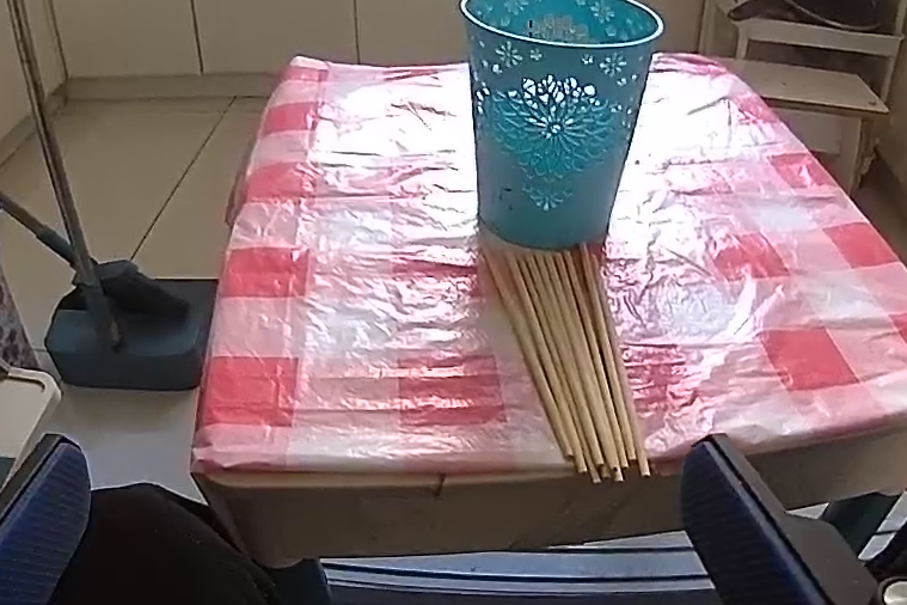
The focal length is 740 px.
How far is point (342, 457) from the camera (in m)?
0.380
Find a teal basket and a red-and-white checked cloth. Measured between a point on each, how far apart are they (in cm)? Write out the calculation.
Teal basket: at (561, 59), depth ≈ 44.0 cm
Red-and-white checked cloth: at (773, 323), depth ≈ 45.0 cm
Difference in the image plane ≈ 23.1 cm
Depth difference = 45.0 - 44.0 = 1.0 cm
Total distance = √(difference in the image plane² + depth difference²) = √(23.1² + 1.0²) = 23.1 cm
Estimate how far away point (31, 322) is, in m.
1.124
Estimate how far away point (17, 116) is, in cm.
160.8
